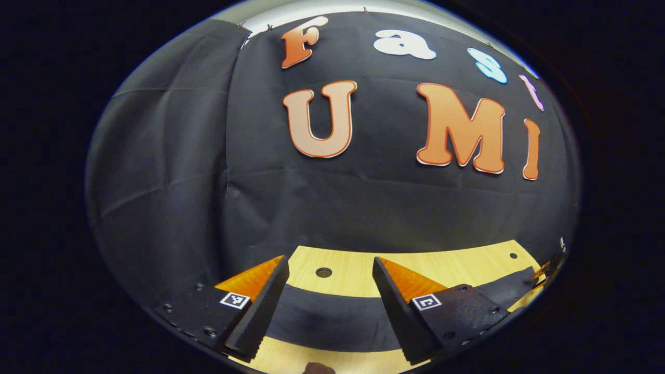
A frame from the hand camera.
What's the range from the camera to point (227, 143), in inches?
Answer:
I'd say 24.5 inches.
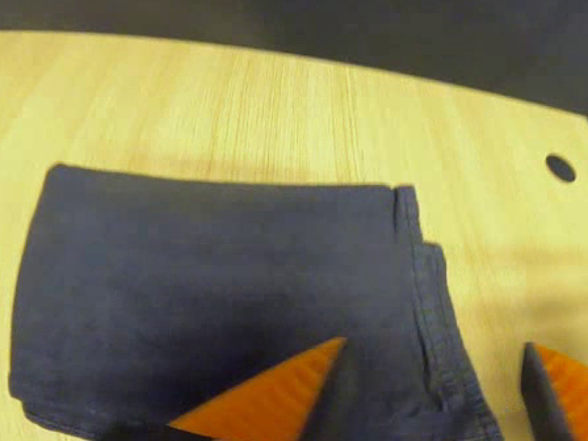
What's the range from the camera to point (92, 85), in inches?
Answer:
I'd say 17.7 inches.
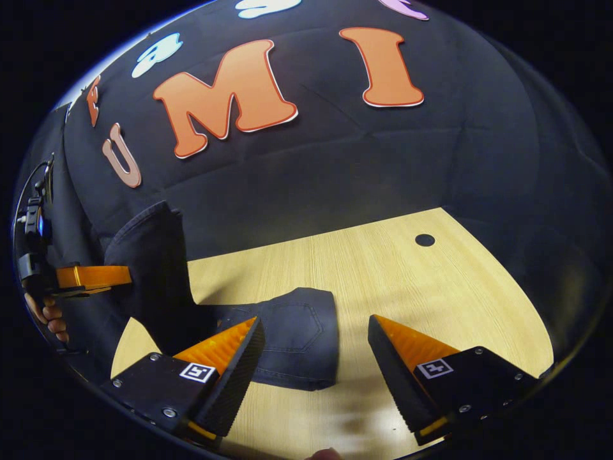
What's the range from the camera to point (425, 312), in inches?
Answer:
I'd say 11.8 inches.
